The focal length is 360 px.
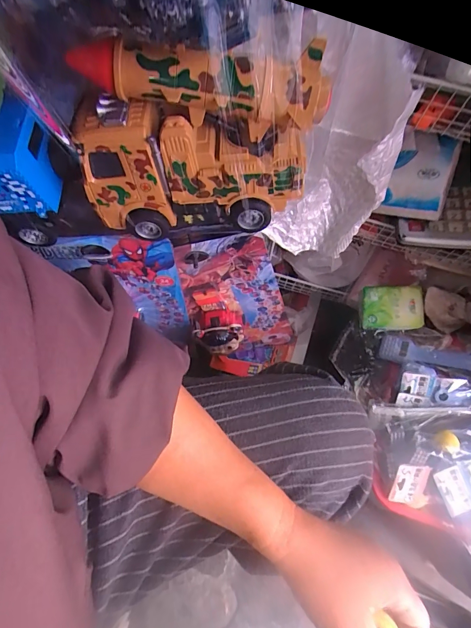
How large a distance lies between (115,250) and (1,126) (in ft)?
0.419

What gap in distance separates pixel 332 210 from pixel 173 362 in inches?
8.12

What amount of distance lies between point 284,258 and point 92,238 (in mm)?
303

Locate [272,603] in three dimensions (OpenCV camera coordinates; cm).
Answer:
(6.7, 51.7, 63.7)

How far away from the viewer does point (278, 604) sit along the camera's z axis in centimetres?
63.4

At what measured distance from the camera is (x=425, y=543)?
0.646 meters

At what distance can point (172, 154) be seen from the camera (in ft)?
0.715

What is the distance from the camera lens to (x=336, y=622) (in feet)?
0.725

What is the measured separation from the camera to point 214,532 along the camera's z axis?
1.005ft

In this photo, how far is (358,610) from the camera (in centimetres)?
22.2

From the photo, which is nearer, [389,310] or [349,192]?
[349,192]

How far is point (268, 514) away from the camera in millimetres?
247

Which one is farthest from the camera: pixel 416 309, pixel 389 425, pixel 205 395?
pixel 416 309

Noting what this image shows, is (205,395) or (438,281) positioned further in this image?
(438,281)

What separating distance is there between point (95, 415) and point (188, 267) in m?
0.184

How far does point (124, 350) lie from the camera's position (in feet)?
0.833

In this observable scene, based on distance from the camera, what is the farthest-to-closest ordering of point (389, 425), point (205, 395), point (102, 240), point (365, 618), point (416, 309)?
point (416, 309) → point (389, 425) → point (205, 395) → point (102, 240) → point (365, 618)

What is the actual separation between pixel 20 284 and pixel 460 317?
0.484 meters

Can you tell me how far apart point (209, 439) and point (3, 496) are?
0.164 m

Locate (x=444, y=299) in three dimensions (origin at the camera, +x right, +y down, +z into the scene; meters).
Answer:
(0.268, -0.018, 0.456)

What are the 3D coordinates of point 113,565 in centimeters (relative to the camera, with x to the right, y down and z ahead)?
(-10.0, 20.6, 29.1)

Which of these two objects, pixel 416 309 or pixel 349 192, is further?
pixel 416 309

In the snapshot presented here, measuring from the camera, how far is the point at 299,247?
0.358 metres
